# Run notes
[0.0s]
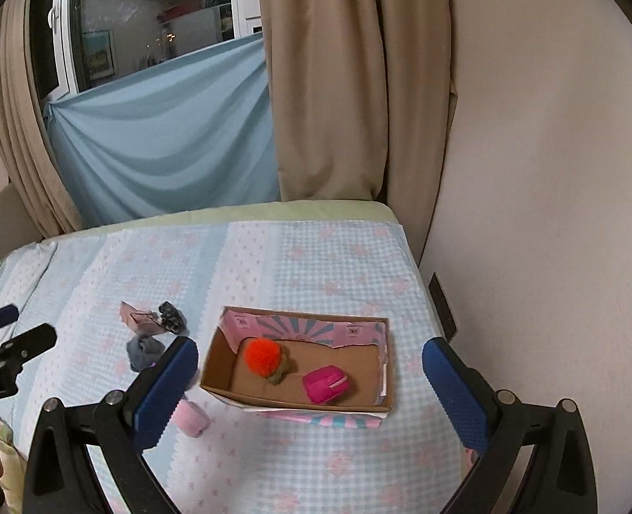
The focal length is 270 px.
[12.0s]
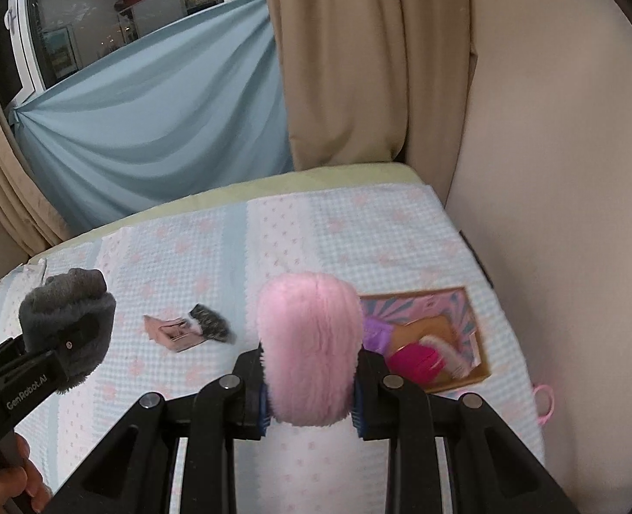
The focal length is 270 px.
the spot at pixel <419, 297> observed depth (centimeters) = 42.1
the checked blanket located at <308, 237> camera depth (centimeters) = 65.3
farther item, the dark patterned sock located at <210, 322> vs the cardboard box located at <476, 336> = dark patterned sock
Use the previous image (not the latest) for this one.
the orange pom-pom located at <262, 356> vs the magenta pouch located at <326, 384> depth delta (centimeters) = 7.9
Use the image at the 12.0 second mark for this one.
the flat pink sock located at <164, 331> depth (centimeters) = 46.9
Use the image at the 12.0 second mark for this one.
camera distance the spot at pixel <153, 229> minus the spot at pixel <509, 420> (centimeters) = 40.2
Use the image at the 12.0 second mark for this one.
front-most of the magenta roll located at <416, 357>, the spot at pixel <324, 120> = magenta roll located at <416, 357>
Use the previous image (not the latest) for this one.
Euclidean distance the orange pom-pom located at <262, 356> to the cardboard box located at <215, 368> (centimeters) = 9.3
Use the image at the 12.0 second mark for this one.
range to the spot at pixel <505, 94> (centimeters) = 45.5
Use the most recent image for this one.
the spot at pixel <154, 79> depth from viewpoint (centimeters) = 65.3
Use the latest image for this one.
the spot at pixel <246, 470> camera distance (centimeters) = 34.0
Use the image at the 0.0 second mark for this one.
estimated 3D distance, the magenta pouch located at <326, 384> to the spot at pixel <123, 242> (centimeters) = 89.6
